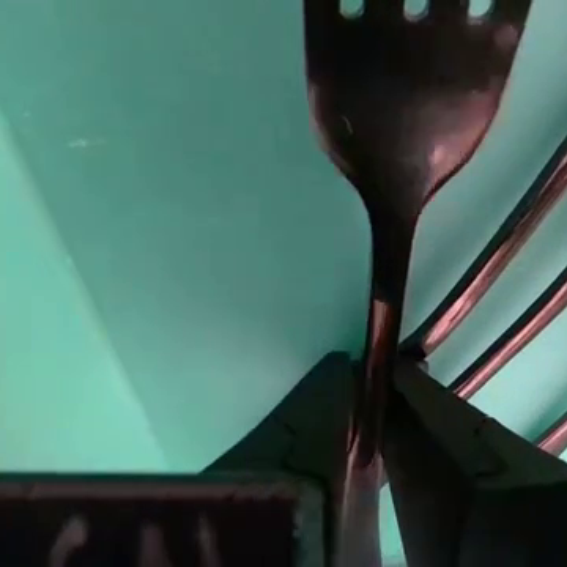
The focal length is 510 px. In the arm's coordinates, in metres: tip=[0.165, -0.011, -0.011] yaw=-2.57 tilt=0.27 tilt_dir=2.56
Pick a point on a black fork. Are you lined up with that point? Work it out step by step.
Black fork: at (411, 95)
Going straight down, the gripper lands at: (365, 373)
Gap right in the image ≈ 0.002 m
Gap up in the image ≈ 0.060 m
Image right, in the arm's axes = (cos(yaw), sin(yaw)) = (cos(-2.57), sin(-2.57)) = (-0.841, -0.541)
Image up, in the arm's axes = (-sin(yaw), cos(yaw)) = (0.541, -0.841)
Move = gap right × image right + gap up × image up = 0.002 × (-0.841, -0.541) + 0.060 × (0.541, -0.841) = (0.031, -0.052) m
Goal = tip + move = (0.165, -0.011) + (0.031, -0.052) = (0.196, -0.063) m
Length of the move = √(0.031² + (-0.052)²) = 0.061 m
Lined up (within 0.02 m)? 0.061 ≥ 0.02, so no
